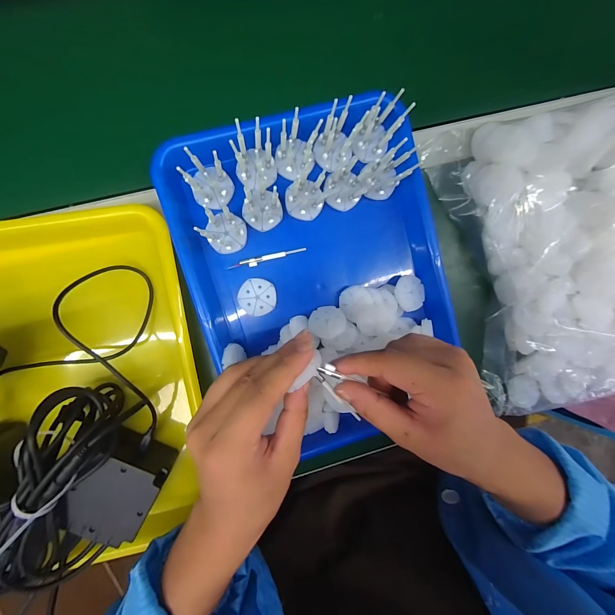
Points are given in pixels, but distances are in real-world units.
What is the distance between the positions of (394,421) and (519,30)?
2.041 ft

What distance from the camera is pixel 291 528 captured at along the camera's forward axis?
1.133 ft

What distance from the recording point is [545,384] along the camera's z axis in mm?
352

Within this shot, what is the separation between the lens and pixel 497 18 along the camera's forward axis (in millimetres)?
473

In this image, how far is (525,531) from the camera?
26.3 cm

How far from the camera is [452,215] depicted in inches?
13.02

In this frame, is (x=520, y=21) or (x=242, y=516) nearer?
(x=242, y=516)

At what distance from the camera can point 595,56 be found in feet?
1.32

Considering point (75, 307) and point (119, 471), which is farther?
point (75, 307)

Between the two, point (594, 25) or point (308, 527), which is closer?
point (308, 527)

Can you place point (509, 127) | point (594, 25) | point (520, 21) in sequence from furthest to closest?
point (520, 21)
point (594, 25)
point (509, 127)

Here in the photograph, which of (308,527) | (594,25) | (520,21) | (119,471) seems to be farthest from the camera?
(520,21)

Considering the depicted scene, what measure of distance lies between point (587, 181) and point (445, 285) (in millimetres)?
193

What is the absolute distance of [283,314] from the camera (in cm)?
33.9

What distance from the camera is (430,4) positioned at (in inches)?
19.49

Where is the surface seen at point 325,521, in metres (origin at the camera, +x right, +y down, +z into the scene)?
(0.021, 0.246, 0.346)

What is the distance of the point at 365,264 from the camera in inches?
13.58

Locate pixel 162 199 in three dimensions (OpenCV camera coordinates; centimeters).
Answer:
(-13.2, -9.8, 27.4)

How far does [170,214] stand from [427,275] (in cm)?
26.4

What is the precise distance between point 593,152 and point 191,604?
53.1 cm

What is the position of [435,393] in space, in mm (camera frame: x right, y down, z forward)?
(83, 56, 196)

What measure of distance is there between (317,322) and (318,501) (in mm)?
228

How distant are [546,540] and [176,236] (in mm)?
405
